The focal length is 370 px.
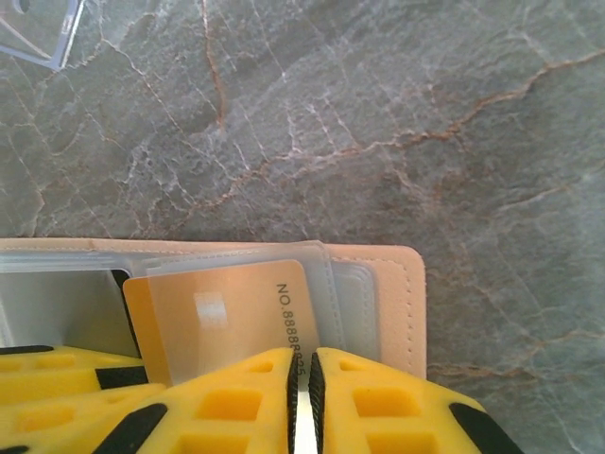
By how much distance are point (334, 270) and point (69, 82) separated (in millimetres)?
95

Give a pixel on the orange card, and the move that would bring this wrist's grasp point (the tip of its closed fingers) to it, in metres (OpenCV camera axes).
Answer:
(217, 312), offset (-0.024, -0.012, 0.005)

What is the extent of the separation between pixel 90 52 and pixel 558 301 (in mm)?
132

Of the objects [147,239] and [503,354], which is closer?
[503,354]

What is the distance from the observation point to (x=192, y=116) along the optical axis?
9.6 cm

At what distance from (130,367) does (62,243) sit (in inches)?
1.96

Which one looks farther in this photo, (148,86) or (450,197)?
(148,86)

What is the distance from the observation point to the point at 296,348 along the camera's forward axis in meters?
0.094

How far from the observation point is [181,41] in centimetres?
9.2

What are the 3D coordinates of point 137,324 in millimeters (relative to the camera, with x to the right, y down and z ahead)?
(-49, 29, 106)

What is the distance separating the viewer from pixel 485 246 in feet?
0.251

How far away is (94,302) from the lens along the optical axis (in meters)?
0.120

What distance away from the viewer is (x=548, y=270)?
0.240 ft

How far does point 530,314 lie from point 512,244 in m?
0.015

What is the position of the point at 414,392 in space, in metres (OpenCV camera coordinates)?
(0.020, 0.031, 0.068)

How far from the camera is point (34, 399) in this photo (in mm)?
96

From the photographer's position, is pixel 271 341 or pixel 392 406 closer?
pixel 392 406

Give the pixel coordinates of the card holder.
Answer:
(402, 303)

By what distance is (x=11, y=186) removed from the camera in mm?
129
